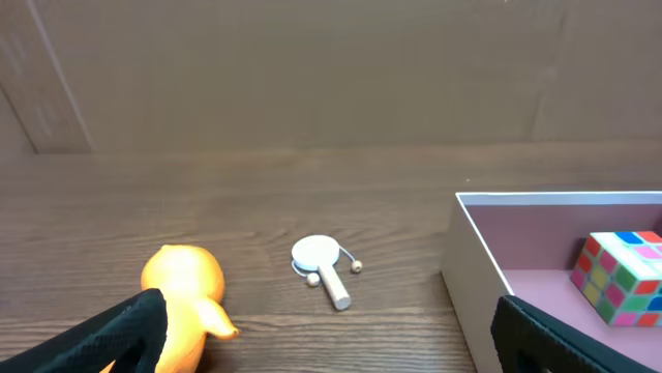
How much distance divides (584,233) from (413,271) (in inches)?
6.35

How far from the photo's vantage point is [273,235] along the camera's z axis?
393 millimetres

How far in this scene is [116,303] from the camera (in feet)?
1.017

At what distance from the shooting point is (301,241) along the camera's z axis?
0.366 metres

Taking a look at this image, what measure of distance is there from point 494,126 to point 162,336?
63.5cm

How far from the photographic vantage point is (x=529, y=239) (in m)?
0.311

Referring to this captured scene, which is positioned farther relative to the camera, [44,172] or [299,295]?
[44,172]

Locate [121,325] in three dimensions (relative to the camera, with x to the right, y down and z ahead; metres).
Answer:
(-0.048, 0.031, 0.075)

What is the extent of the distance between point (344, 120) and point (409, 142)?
0.126 meters

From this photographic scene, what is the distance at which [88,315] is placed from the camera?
0.976ft

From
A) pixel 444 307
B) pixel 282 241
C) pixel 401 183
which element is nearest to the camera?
pixel 444 307

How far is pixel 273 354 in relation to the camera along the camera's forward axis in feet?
0.862

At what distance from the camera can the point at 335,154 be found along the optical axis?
58.4 centimetres

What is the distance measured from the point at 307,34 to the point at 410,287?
404 millimetres

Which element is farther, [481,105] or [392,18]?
[481,105]

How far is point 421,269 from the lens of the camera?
1.117 ft

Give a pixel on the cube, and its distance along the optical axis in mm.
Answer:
[621,275], 265 mm

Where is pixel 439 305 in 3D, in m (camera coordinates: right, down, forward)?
(0.095, 0.106, 0.302)
